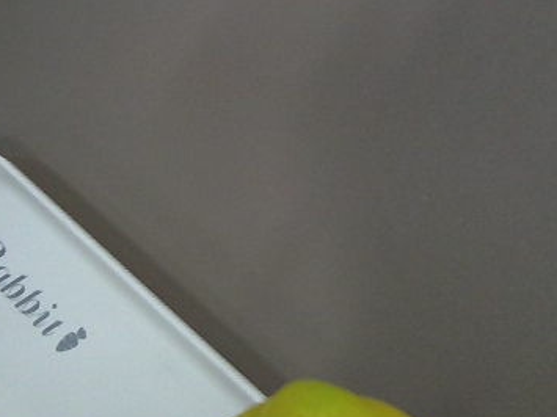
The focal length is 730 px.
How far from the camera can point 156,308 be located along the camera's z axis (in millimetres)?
308

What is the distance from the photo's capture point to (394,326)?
288 mm

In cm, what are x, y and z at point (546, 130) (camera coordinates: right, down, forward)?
(10.2, -3.0, 27.9)

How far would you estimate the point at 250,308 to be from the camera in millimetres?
308

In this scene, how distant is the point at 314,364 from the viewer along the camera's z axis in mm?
296

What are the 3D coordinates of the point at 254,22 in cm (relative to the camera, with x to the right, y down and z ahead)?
(-1.1, -8.4, 32.3)

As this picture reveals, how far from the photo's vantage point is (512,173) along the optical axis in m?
0.281

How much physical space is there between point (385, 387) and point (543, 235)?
0.084m

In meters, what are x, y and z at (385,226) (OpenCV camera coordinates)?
(0.043, 0.007, 0.294)

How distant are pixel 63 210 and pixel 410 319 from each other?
16.9 centimetres

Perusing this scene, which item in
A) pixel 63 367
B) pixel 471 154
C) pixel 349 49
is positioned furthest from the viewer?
pixel 63 367

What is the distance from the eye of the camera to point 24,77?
1.183 feet

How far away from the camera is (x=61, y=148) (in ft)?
1.142

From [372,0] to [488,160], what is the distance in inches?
3.32

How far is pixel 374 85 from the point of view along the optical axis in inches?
11.90

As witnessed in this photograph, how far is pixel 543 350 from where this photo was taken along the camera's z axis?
0.270 m

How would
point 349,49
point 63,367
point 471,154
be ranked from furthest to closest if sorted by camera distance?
point 63,367
point 349,49
point 471,154

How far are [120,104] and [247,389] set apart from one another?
0.146 meters

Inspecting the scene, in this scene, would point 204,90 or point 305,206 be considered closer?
point 305,206

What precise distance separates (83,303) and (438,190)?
0.166m

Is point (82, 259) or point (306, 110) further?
point (82, 259)

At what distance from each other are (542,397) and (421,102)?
121mm

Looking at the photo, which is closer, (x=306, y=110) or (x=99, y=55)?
(x=306, y=110)
